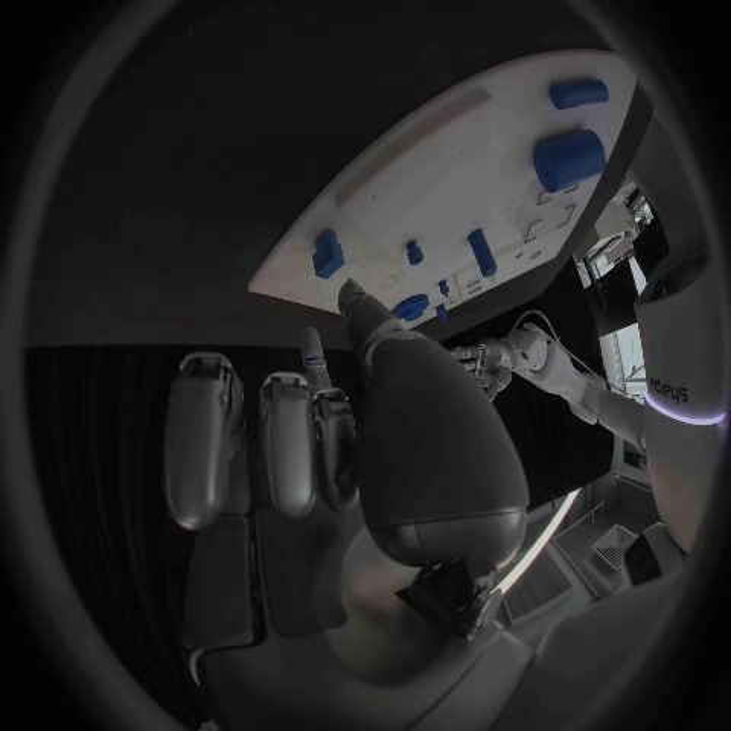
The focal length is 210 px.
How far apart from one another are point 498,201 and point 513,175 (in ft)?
0.097

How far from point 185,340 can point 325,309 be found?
0.193m

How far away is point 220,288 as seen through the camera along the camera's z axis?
0.534 ft

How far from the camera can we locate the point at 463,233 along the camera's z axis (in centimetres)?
16.6

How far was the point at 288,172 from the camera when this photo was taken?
9.8 centimetres

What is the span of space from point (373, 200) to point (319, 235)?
5.2cm

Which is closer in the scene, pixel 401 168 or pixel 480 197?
pixel 401 168

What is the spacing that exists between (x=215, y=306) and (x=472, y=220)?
0.861 ft

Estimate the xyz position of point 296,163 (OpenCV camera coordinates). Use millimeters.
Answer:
(-38, -95, 95)

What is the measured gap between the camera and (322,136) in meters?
0.085

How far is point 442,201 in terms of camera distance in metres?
0.125

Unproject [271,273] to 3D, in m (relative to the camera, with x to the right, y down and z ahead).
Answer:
(-0.079, -0.065, 0.166)

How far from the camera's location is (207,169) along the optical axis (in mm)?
74

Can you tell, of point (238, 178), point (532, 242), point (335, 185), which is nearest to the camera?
point (238, 178)

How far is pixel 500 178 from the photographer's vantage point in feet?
0.398

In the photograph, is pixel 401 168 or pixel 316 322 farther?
pixel 316 322

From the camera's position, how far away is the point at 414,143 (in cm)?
8.4

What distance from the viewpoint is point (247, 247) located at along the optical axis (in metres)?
0.137

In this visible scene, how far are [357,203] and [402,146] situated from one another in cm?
3.9

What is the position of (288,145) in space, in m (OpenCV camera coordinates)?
(-0.039, -0.096, 0.083)

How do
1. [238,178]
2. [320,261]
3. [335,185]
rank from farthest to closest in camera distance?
[320,261]
[335,185]
[238,178]

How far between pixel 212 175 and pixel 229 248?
0.056 metres

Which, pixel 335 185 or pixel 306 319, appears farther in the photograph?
pixel 306 319
